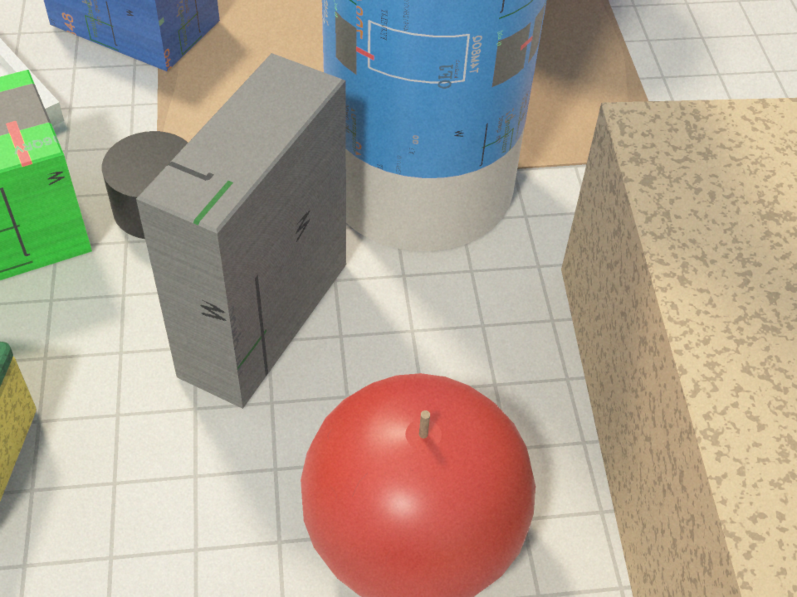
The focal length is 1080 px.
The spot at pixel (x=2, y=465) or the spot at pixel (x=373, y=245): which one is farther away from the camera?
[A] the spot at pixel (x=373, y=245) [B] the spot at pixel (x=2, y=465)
A

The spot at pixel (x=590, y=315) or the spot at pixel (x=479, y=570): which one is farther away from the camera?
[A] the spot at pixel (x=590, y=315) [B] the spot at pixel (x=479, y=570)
A

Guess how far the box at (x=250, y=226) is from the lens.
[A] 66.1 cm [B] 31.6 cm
B

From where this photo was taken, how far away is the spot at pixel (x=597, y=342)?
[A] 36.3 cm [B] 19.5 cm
A

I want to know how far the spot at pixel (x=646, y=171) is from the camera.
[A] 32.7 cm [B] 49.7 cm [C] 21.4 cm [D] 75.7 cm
A

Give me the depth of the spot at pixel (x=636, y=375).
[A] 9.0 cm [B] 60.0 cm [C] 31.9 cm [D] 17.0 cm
C

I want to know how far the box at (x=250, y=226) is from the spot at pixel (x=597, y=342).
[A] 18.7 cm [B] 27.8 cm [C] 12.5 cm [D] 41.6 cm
C

